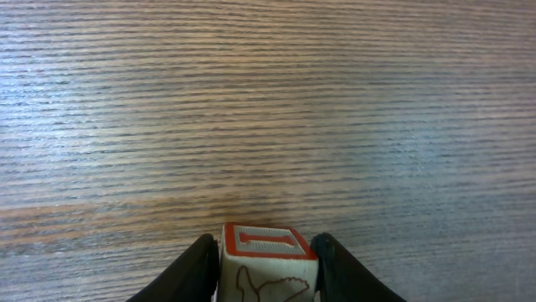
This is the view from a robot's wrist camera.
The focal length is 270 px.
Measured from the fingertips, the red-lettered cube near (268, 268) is 2 centimeters away.
